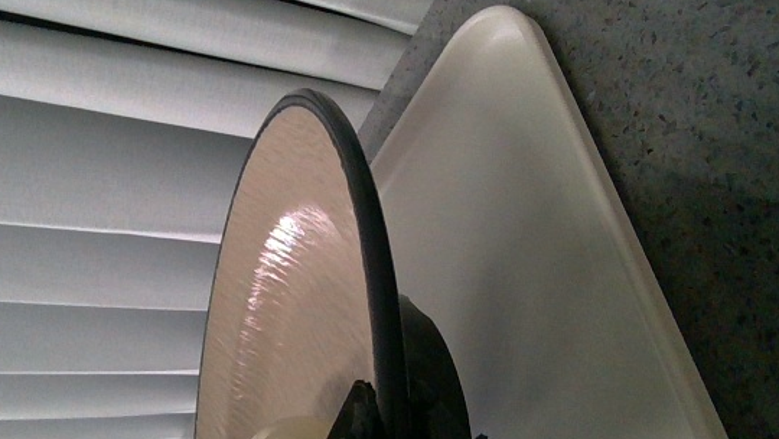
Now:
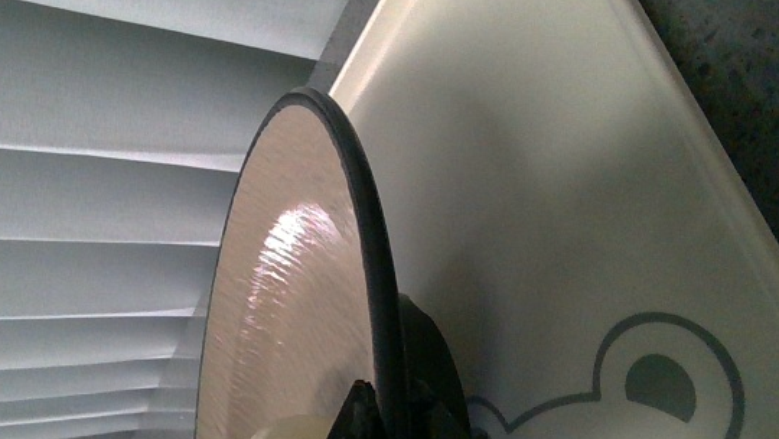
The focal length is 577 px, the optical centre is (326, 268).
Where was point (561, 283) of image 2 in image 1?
[547, 412]
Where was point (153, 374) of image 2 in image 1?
[176, 428]
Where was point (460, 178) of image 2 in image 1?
[463, 295]
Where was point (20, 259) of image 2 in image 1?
[58, 317]
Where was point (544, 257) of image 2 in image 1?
[533, 384]
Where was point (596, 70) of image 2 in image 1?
[576, 227]
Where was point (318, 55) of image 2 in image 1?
hidden
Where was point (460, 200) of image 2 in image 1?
[463, 315]
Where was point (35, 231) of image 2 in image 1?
[74, 297]
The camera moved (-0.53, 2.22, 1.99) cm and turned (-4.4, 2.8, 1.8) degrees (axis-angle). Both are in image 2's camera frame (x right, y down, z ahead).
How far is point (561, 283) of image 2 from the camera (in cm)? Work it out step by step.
In image 1: (547, 412)
Lens distortion: small
Without the rotation = (547, 412) rotated by (4.4, -2.8, -1.8) degrees = (516, 357)
Parallax in y = 357 - 283 = 74 px
Pixels from centre = 357 - 268 = 89 px
Depth = (focal length × move down - pixels from centre × move ahead) / parallax = (577 × 2.22 - 89 × 1.99) / 74 = (1280.94 - 177.11) / 74 = 1103.83 / 74 = 14.9 cm
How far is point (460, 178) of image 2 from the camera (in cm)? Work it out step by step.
In image 1: (463, 295)
Lens distortion: small
Without the rotation = (463, 295) rotated by (4.4, -2.8, -1.8) degrees = (434, 247)
Parallax in y = 247 - 178 = 69 px
Pixels from centre = 247 - 268 = -21 px
Depth = (focal length × move down - pixels from centre × move ahead) / parallax = (577 × 2.22 - (-21) × 1.99) / 69 = (1280.94 - (-41.79)) / 69 = 1322.73 / 69 = 19.2 cm
